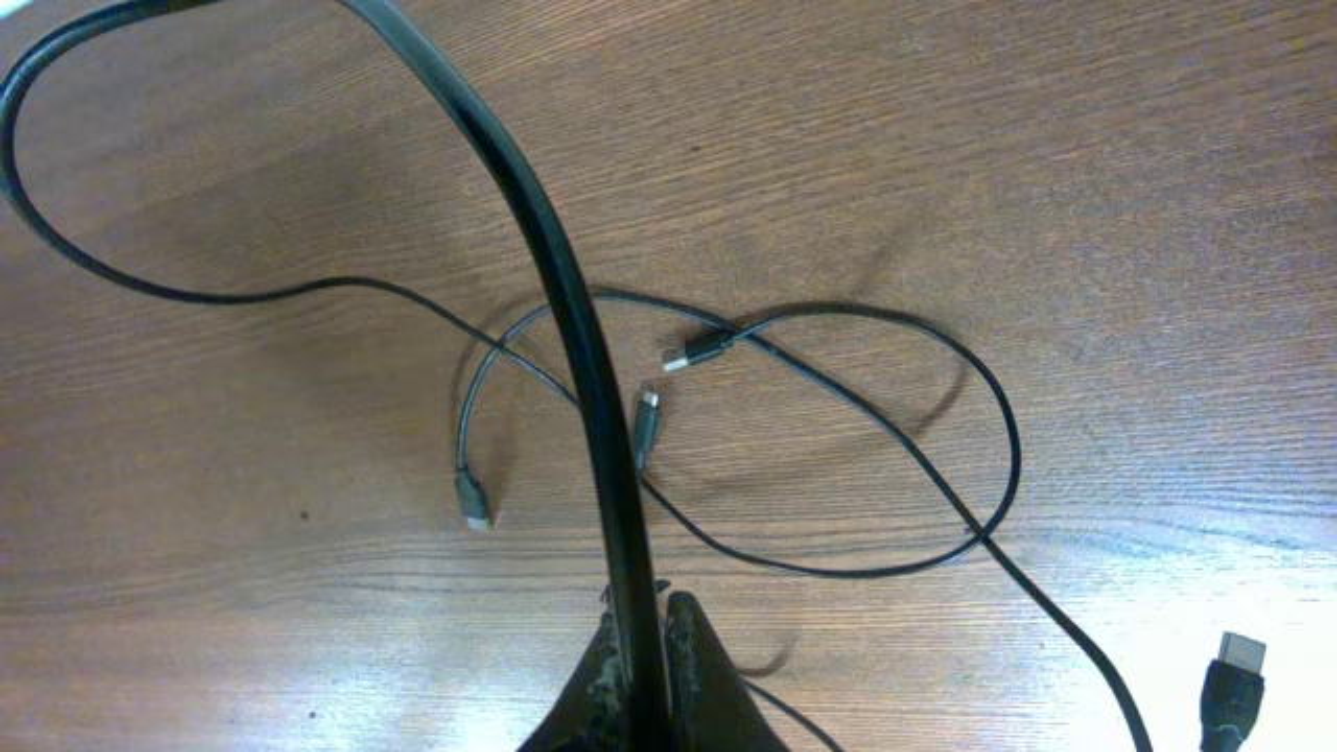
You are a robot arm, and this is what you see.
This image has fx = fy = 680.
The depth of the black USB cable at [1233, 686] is 28.0 centimeters.
